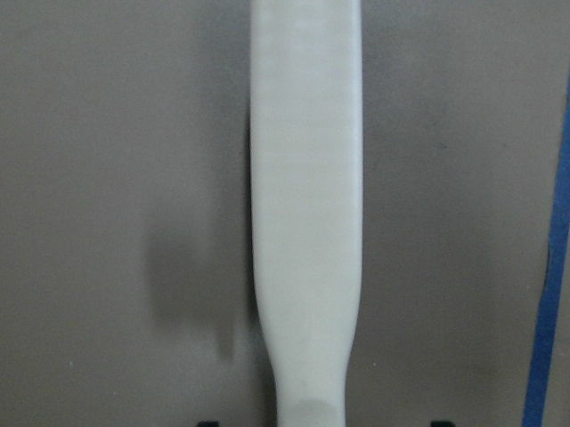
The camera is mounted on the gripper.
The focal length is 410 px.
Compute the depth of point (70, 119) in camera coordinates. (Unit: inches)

7.9

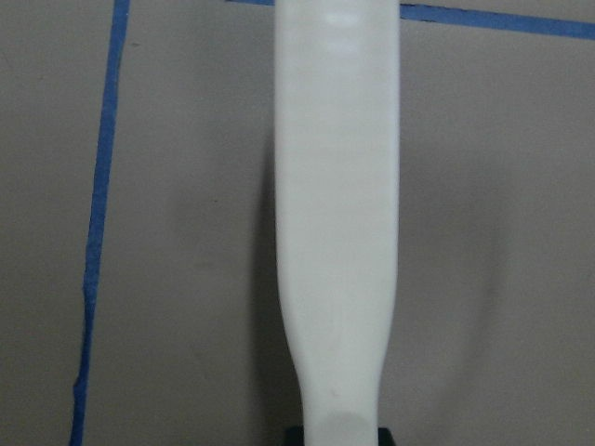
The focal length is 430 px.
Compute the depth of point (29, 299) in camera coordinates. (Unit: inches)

11.0

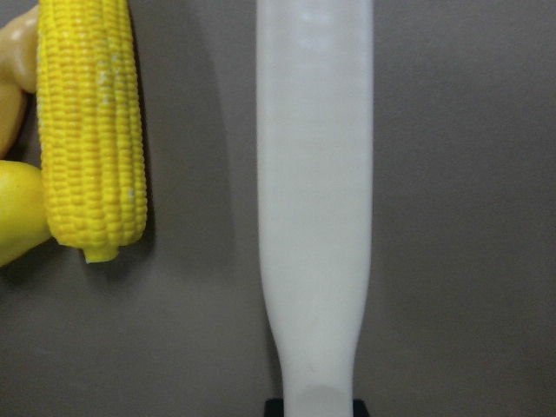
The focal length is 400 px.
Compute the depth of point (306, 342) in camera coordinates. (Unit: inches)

4.7

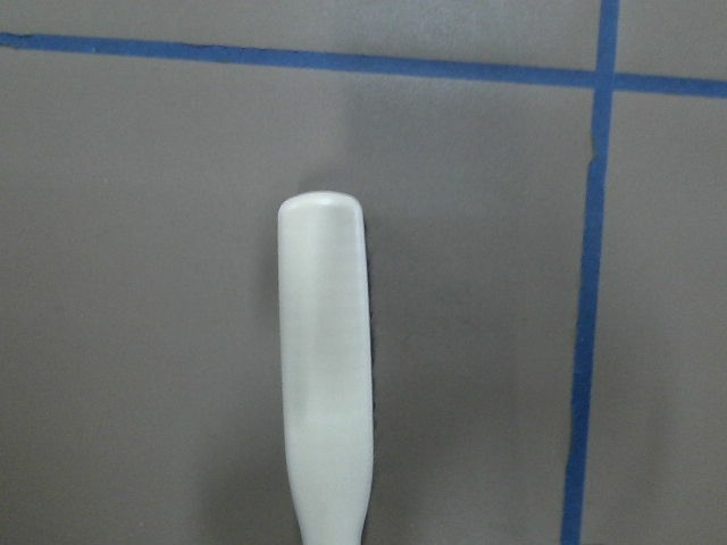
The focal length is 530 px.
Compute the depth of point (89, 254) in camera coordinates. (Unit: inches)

11.9

